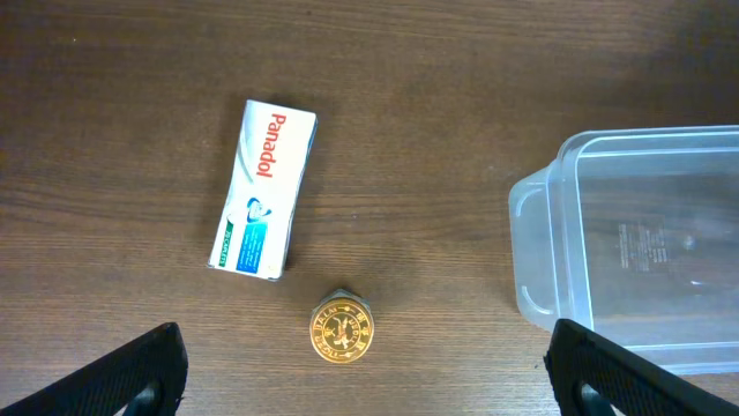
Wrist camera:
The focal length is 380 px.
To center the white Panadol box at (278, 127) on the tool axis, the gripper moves 6.5 centimeters left and 0.7 centimeters up.
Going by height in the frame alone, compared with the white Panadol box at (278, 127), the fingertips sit lower.
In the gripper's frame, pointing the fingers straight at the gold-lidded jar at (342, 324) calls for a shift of 1.7 centimeters left and 9.2 centimeters down.
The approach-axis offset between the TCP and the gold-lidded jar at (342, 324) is 10.4 centimeters.
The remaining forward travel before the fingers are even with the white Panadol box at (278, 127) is 19.4 centimeters.
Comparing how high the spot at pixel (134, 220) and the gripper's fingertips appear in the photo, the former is higher.
